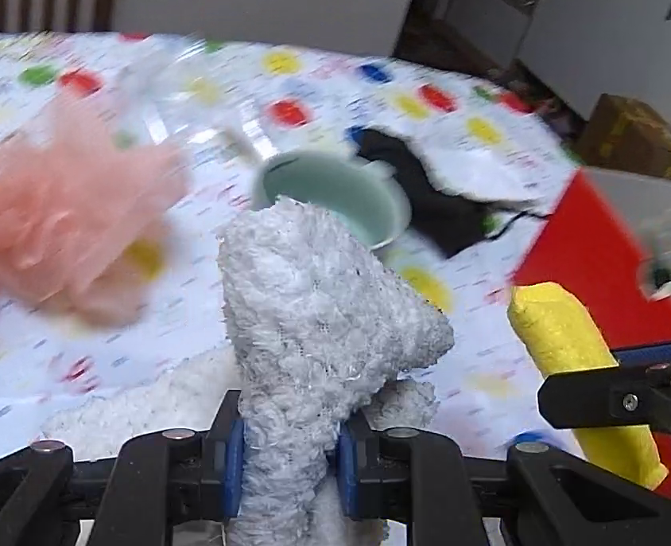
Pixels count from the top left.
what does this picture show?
it's a close view of a gripper pinching a piece of fabric above a cluttered table.

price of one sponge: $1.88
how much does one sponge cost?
one sponge costs $1.88.

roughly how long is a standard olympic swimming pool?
50 metres

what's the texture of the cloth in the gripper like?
fluffy and bumpy, like terry cloth

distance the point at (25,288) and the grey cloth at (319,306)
Approximately 0.243 m.

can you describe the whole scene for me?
a black gripper with blue pads is holding up a fluffy white cloth over a table with a colourful spotted cover. on the table there's a pale green cup, a pink mesh puff, something made of black fabric and some clear plastic. off to the right there's a yellow object in front of something red, with a brown box further back.

